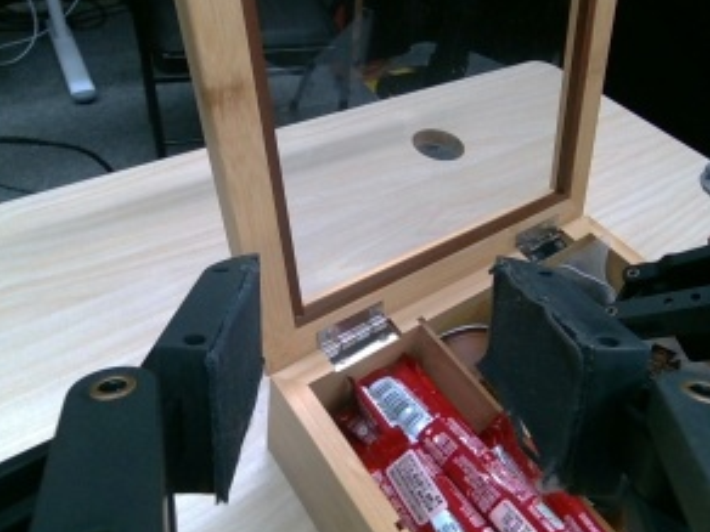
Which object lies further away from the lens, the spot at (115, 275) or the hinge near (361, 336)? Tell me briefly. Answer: Farther: the spot at (115, 275)
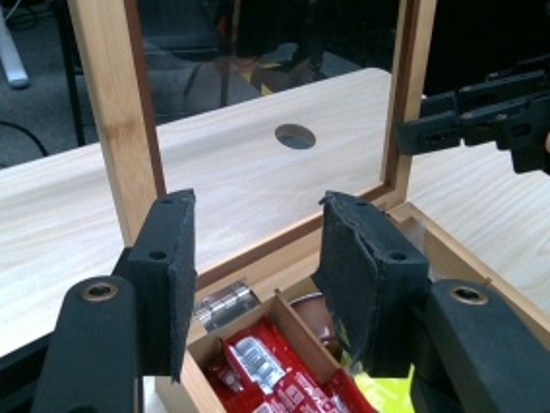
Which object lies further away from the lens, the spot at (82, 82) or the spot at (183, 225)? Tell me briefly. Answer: Farther: the spot at (82, 82)
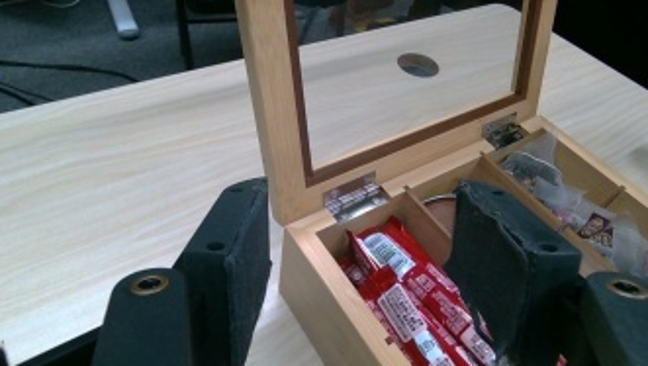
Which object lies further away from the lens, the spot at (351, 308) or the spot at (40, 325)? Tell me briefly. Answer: Farther: the spot at (40, 325)
